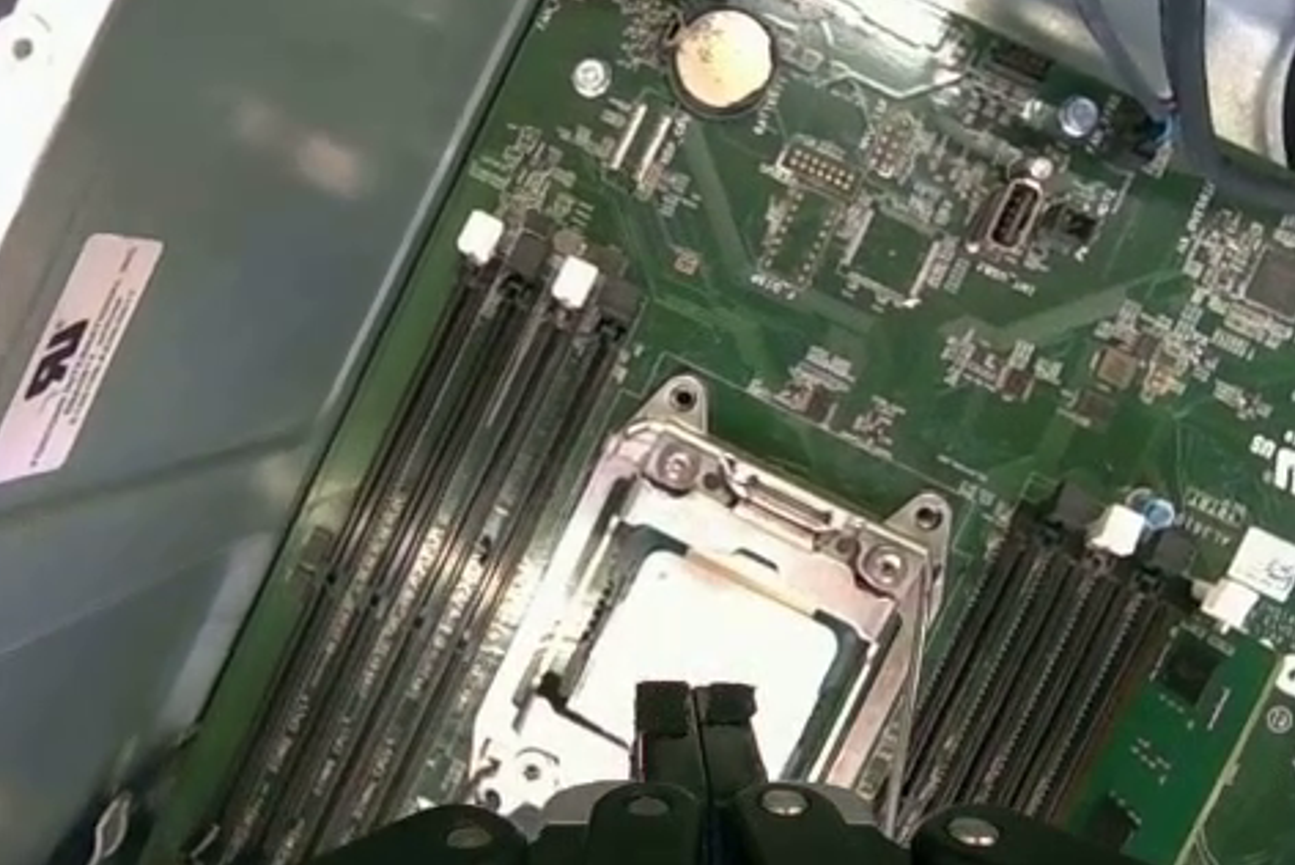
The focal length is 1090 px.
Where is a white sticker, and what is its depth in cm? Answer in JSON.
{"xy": [72, 355], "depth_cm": 12.1}
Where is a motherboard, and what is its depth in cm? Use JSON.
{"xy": [829, 361], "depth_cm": 22.5}
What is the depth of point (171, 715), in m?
0.23
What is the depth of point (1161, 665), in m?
0.21
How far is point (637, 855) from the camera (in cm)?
10.1
